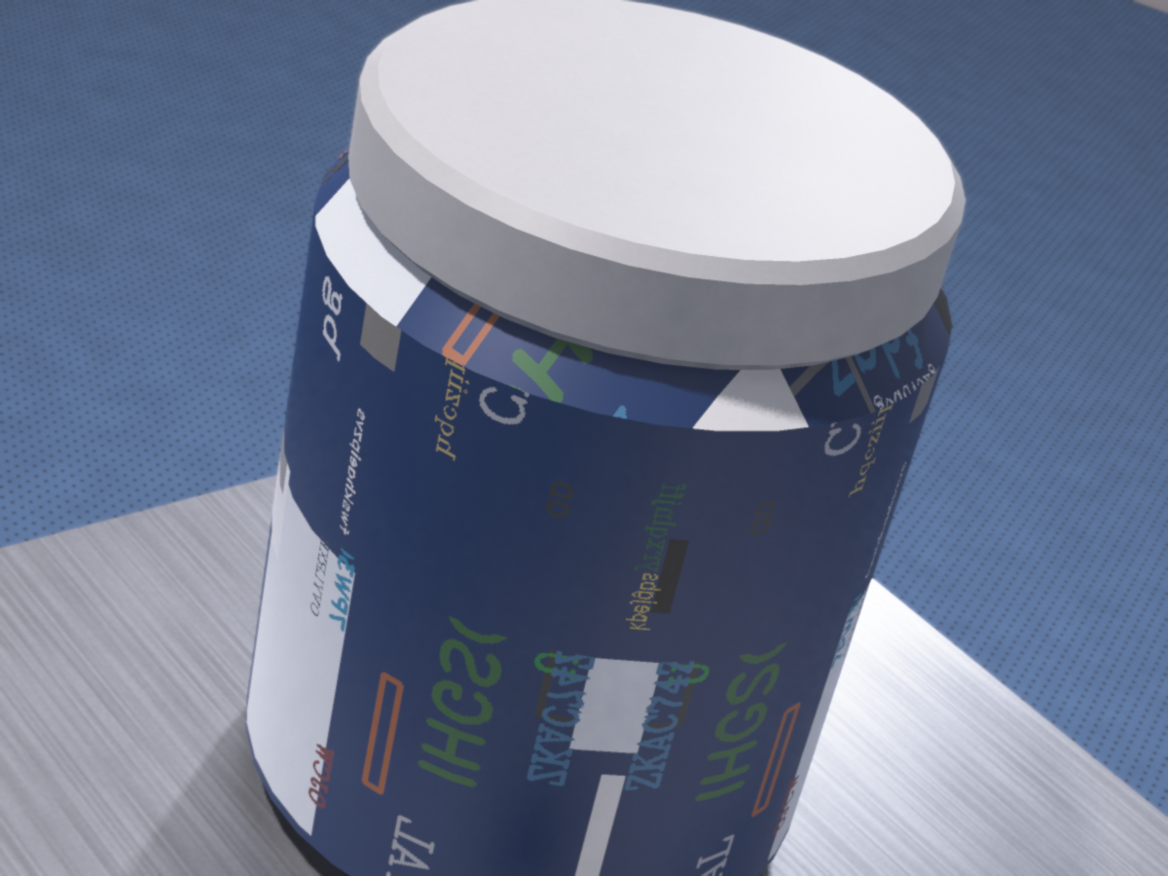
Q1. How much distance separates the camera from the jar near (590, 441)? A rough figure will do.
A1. 10 inches.

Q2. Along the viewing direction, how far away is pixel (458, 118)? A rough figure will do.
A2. 10 inches.

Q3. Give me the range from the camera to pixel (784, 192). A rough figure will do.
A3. 10 inches.

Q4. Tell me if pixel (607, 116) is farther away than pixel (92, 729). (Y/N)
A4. N.

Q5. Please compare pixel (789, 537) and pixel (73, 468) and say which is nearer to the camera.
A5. Pixel (789, 537).

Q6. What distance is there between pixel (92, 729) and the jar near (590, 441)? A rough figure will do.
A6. 4 inches.

